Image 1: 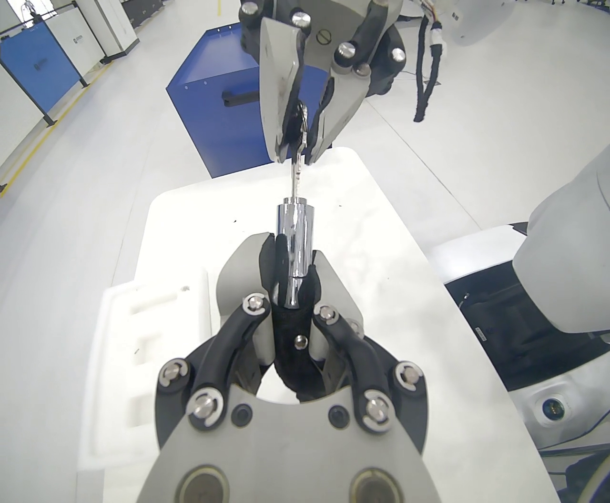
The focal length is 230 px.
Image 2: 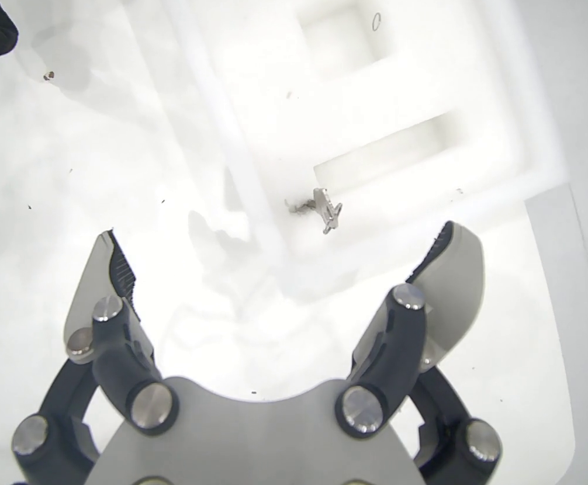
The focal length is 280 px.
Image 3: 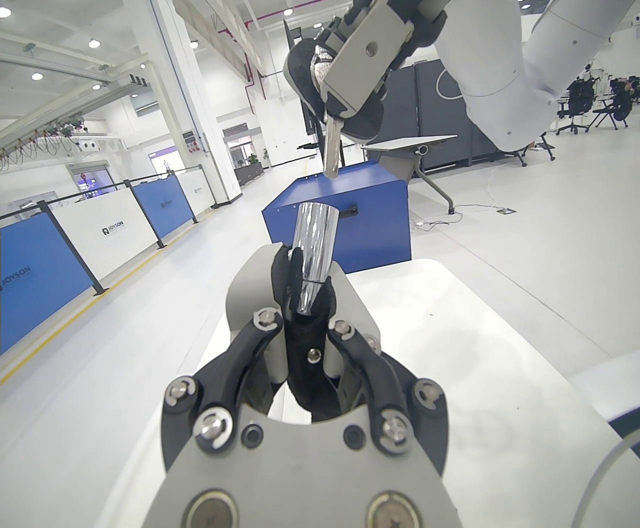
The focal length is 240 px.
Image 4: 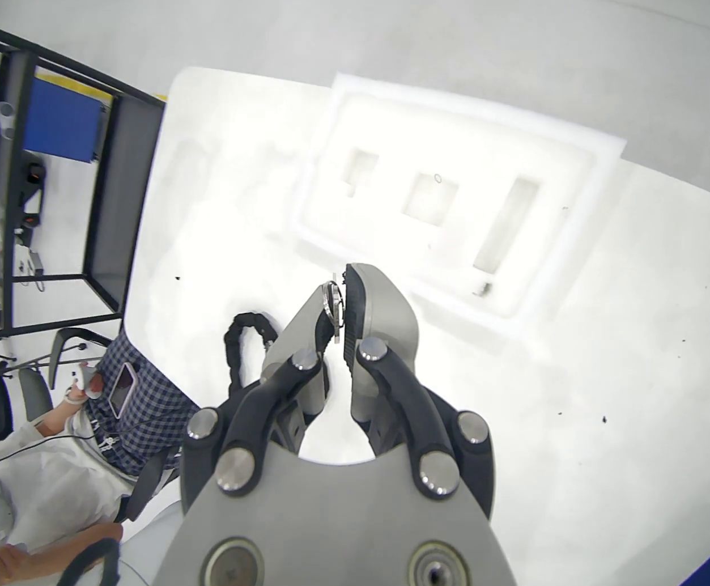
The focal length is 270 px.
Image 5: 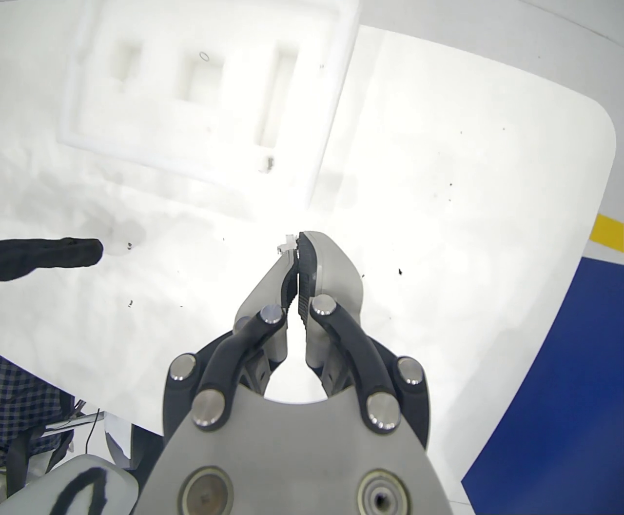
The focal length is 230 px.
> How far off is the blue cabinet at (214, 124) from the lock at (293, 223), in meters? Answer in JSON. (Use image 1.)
{"answer_m": 0.644}
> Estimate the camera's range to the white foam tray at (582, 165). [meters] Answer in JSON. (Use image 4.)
{"answer_m": 0.235}
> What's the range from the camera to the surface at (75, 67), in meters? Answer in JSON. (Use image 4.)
{"answer_m": 0.562}
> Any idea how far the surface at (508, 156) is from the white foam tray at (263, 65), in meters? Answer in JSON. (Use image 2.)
{"answer_m": 0.175}
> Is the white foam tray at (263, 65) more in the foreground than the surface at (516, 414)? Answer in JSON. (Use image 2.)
{"answer": true}
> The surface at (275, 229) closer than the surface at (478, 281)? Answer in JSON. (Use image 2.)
{"answer": false}
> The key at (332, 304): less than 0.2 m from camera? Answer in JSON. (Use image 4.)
{"answer": true}
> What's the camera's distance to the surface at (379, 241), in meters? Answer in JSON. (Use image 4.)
{"answer_m": 0.317}
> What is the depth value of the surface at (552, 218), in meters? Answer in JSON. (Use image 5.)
{"answer_m": 0.244}
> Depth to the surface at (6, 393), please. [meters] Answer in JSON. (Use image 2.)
{"answer_m": 0.229}
